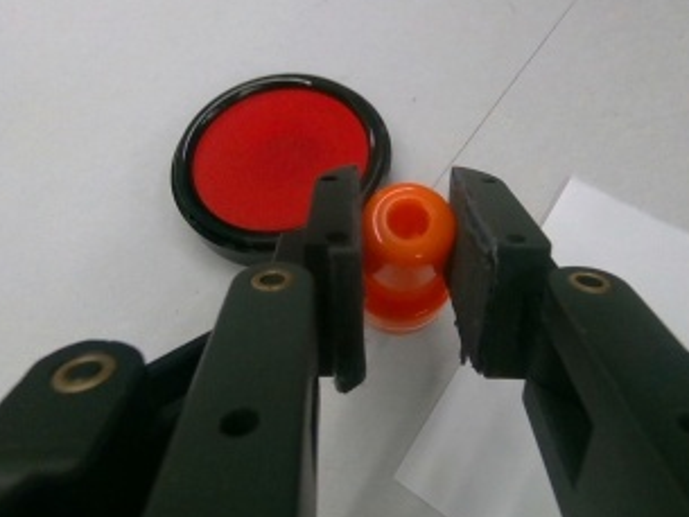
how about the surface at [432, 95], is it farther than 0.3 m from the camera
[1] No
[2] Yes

[1]

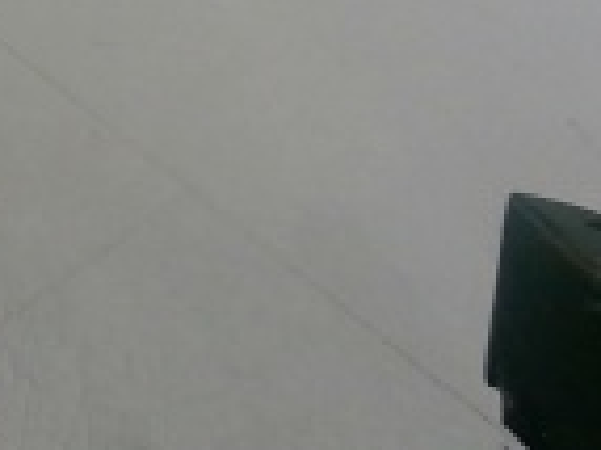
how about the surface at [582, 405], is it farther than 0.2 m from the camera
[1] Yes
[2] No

[2]

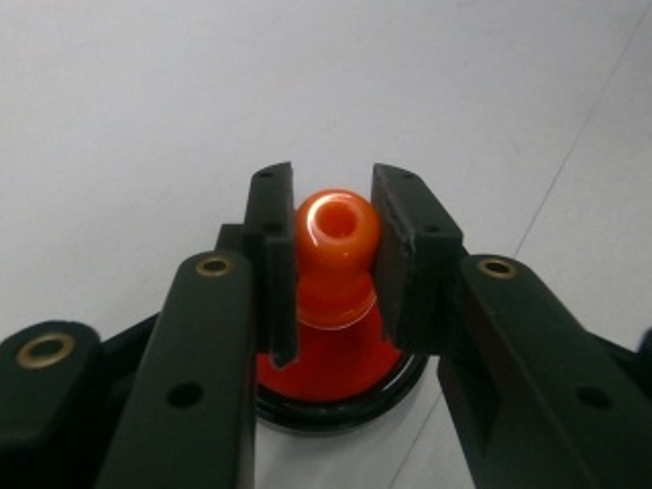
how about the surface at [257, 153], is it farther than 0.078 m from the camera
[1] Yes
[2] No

[1]

